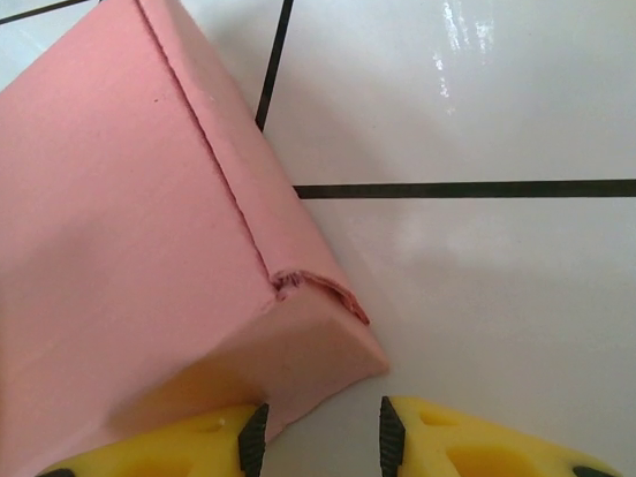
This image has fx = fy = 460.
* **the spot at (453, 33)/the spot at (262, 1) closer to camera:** The spot at (453, 33)
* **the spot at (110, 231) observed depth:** 8.9 cm
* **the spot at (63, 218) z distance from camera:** 9.7 cm
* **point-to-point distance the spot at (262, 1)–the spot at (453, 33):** 7.1 cm
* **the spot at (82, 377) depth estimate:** 8.0 cm
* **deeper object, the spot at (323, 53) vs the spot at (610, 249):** The spot at (323, 53)
